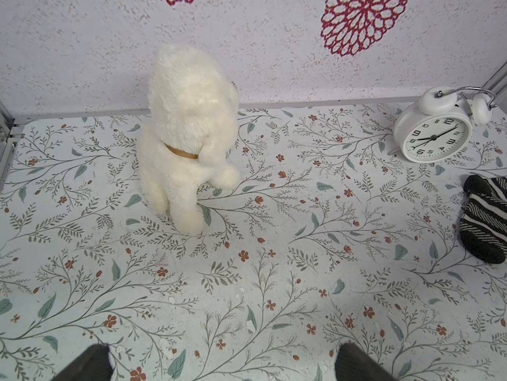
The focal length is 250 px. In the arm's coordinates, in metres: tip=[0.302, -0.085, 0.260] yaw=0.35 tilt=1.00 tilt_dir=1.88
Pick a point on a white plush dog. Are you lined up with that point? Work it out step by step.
White plush dog: at (191, 130)
Going straight down, the gripper lands at: (215, 367)
Gap right in the image ≈ -0.035 m
Gap up in the image ≈ 0.207 m
Image right, in the arm's axes = (cos(yaw), sin(yaw)) = (cos(0.35), sin(0.35)) = (0.939, 0.343)
Image up, in the arm's axes = (-sin(yaw), cos(yaw)) = (-0.343, 0.939)
Move = gap right × image right + gap up × image up = -0.035 × (0.939, 0.343) + 0.207 × (-0.343, 0.939) = (-0.104, 0.182) m
New position = tip + move = (0.302, -0.085) + (-0.104, 0.182) = (0.198, 0.097) m
Length of the move = √((-0.104)² + 0.182²) = 0.210 m
Lined up (within 0.02 m)? 0.210 ≥ 0.02, so no
